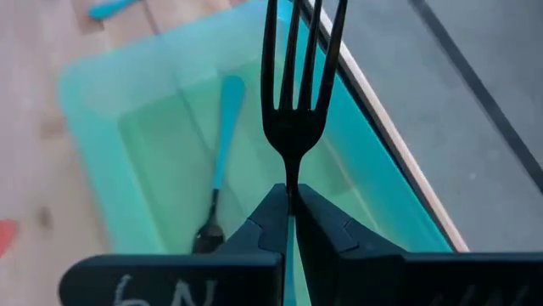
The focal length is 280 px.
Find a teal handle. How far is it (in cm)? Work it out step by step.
Pixel: (232, 90)
Endpoints: (221, 186), (235, 75)
Apparent size = √((235 − 221)² + (186 − 75)²) = 112 px
True size ≈ 11.0 cm
Distance from the camera = focal length × true size ÷ apparent size = 280 × 11.0 ÷ 112 = 27.5 cm
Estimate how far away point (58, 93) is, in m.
0.260
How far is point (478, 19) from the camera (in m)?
1.465
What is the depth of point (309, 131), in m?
0.093
